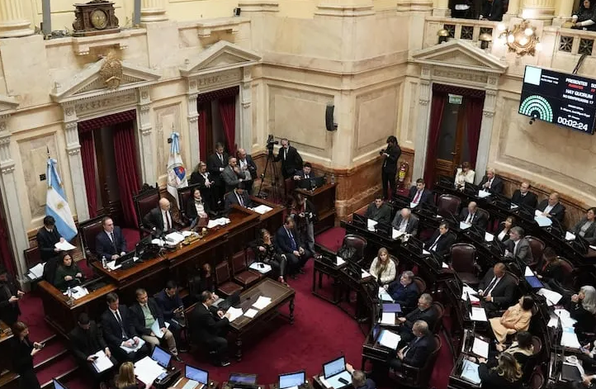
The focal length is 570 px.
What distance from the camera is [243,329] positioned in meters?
8.55

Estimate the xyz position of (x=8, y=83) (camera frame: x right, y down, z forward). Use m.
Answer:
(-4.78, -1.83, 9.14)

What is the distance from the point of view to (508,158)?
13.1 meters

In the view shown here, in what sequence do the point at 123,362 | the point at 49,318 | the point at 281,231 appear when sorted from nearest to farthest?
the point at 123,362, the point at 49,318, the point at 281,231

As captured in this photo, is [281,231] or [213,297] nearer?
[213,297]

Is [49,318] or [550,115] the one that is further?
[550,115]

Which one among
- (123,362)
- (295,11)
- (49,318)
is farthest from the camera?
(295,11)

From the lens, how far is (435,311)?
8406mm

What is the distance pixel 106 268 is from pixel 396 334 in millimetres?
4748

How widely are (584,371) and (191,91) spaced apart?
8.97m

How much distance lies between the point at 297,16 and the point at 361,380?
29.1ft

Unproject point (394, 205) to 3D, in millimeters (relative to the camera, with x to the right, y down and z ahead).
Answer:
(2086, 232, 12354)

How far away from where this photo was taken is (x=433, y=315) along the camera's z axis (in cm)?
837

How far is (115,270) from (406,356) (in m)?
4.73

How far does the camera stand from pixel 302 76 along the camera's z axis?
44.0 feet

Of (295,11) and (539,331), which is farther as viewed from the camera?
(295,11)

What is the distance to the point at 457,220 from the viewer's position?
11.6 metres

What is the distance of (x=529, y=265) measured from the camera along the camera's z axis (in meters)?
10.2

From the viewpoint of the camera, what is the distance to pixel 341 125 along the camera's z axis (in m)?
13.2

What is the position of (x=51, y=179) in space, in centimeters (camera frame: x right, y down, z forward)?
(-447, -27, 1007)

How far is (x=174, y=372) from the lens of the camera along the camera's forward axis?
7569 millimetres

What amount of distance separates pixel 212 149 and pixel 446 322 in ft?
22.6

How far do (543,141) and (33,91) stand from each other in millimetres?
10185
